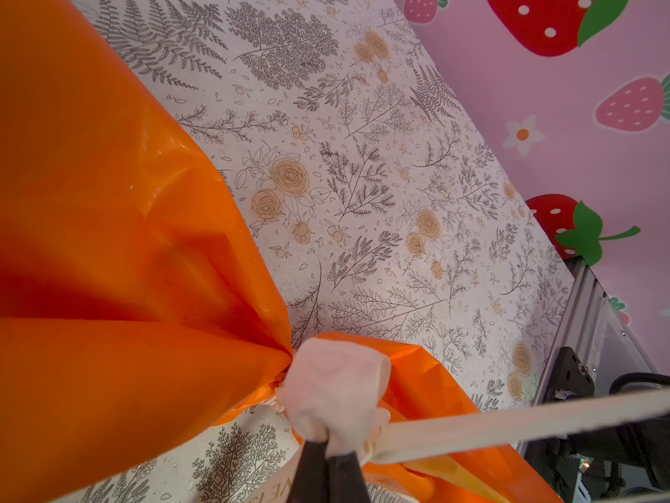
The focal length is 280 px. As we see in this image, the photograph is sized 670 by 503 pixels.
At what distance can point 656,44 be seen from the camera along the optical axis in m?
0.378

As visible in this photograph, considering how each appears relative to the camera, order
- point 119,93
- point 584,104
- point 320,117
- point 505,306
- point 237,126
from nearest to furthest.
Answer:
point 119,93, point 237,126, point 320,117, point 505,306, point 584,104

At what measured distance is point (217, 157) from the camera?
24.6 centimetres

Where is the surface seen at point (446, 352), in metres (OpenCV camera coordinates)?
(0.120, 0.104, 0.304)

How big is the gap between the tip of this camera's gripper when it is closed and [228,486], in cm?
14.1

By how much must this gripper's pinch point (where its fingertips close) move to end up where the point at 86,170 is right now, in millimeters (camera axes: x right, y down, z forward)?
(-104, -87, 28)

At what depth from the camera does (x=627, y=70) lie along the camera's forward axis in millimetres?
403

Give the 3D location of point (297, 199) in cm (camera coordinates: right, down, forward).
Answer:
(-3.7, -4.6, 27.3)

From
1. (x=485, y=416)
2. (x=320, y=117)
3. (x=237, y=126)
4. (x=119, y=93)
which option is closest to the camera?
(x=485, y=416)

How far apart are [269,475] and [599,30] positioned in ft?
2.056

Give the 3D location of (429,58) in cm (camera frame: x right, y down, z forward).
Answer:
(15.8, -30.4, 49.3)

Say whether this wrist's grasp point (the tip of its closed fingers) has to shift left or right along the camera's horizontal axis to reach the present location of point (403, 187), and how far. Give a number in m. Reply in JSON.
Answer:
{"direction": "right", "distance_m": 0.088}

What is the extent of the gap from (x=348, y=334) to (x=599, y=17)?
1.710 ft

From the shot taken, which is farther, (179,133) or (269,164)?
(269,164)

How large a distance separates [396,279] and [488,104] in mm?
413

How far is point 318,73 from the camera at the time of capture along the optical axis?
1.130ft

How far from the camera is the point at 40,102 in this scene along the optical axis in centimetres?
11.0

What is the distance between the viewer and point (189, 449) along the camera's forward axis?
17.3 centimetres

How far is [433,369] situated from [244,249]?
0.166 metres

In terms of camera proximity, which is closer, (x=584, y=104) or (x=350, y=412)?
(x=350, y=412)

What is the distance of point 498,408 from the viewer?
1.036ft

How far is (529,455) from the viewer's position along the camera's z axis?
12.34 inches

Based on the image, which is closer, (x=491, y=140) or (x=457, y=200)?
(x=457, y=200)

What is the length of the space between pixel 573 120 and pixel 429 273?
0.367 metres

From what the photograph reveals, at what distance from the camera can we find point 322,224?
0.913 feet

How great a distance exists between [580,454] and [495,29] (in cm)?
57.5

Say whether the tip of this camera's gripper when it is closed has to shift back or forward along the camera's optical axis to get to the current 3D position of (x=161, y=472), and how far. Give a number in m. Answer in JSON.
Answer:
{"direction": "forward", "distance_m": 0.072}
